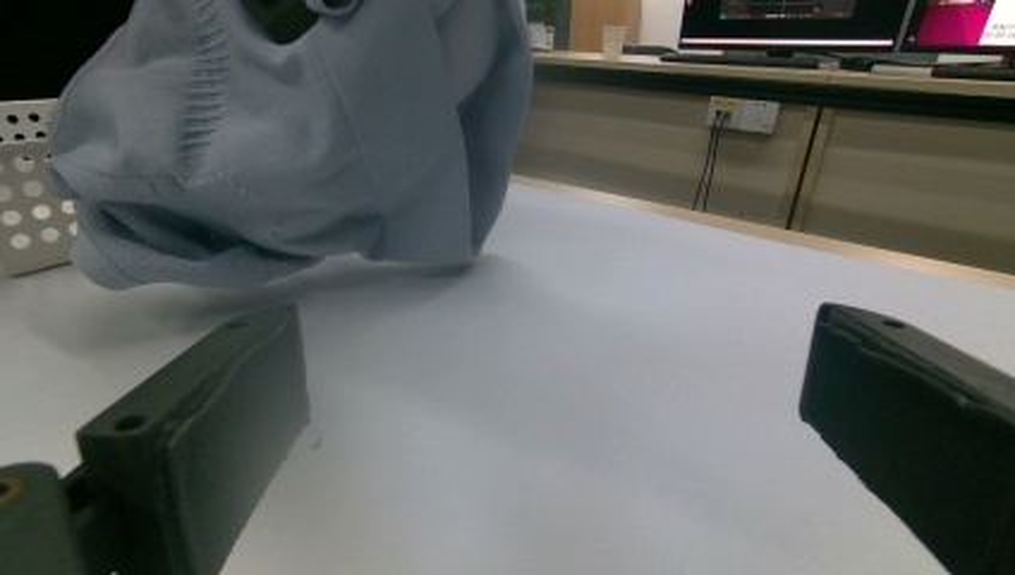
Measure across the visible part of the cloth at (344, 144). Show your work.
Actual size: about 23.6 cm
Endpoints: (51, 144), (515, 144)
Size in the image = 515 - 51 = 464 px
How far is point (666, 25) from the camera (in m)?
1.902
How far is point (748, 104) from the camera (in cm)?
131.7
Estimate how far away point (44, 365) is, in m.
0.252
